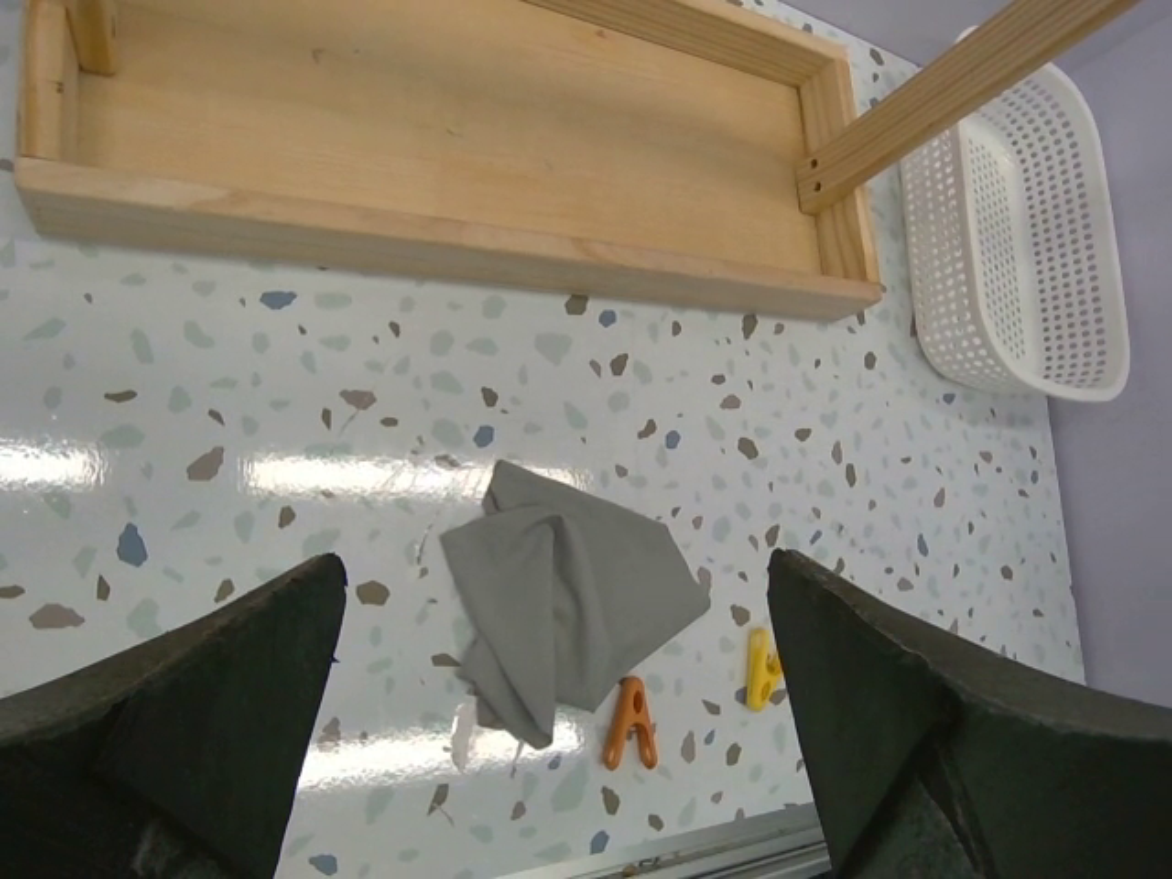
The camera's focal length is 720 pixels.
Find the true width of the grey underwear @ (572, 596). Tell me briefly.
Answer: Around 15.0 cm, I'd say.
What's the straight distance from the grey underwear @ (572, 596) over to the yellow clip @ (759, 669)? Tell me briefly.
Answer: It's about 16.5 cm.
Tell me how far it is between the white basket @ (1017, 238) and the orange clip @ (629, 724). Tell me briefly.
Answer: 69.2 cm
